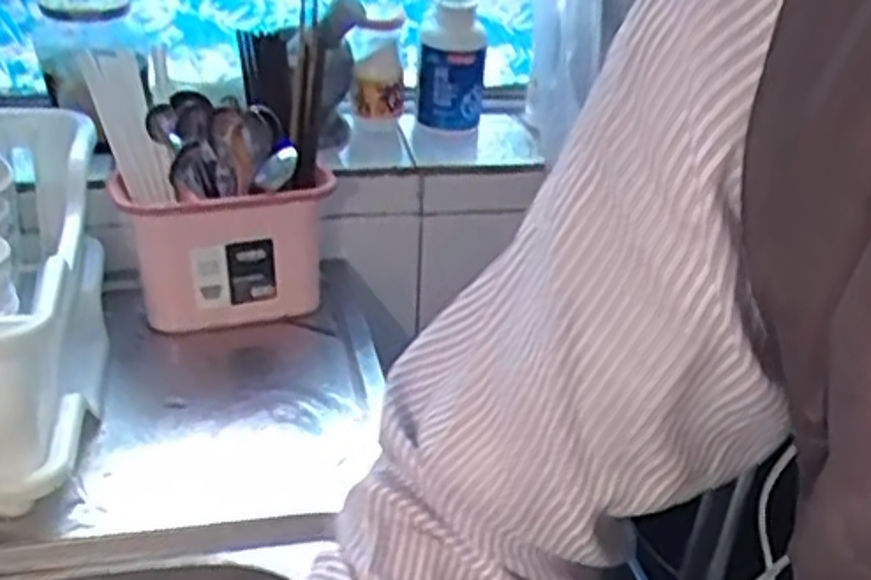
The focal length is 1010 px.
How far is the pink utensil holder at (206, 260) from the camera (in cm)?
96.4
